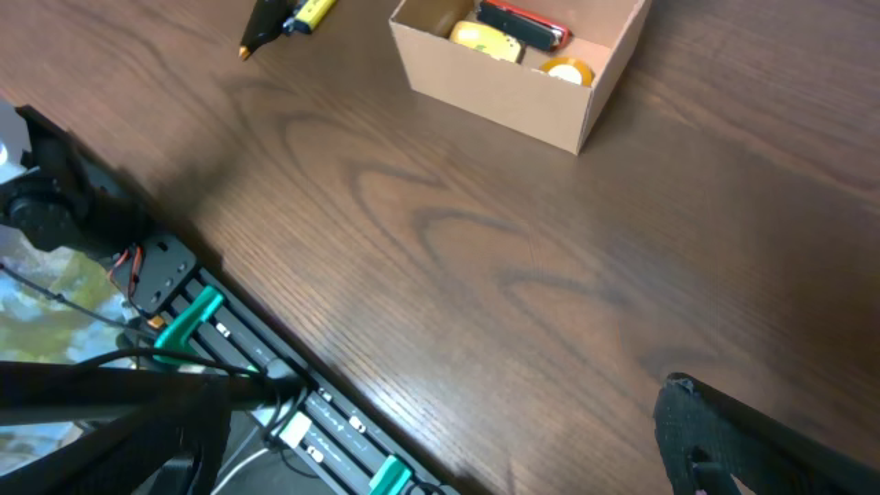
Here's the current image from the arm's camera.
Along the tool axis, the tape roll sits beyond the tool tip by 402 mm.
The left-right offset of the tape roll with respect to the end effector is 124 mm to the right.
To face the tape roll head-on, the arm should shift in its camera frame up.
